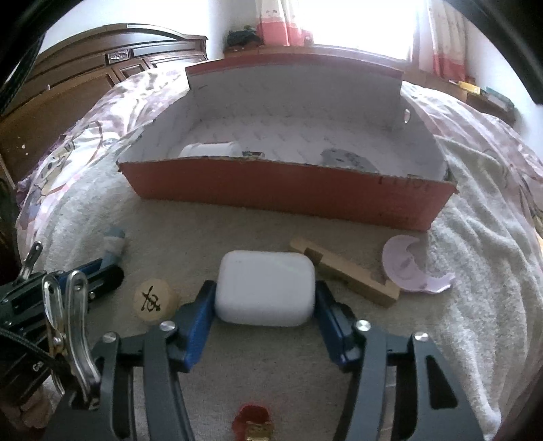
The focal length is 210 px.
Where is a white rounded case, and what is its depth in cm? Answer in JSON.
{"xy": [265, 288], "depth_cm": 10.4}
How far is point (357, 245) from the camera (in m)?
0.13
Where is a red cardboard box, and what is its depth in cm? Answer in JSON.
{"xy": [288, 196], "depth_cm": 13.7}
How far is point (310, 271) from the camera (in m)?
0.11
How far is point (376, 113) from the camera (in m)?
0.20
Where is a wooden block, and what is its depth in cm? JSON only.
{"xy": [345, 275], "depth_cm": 11.2}
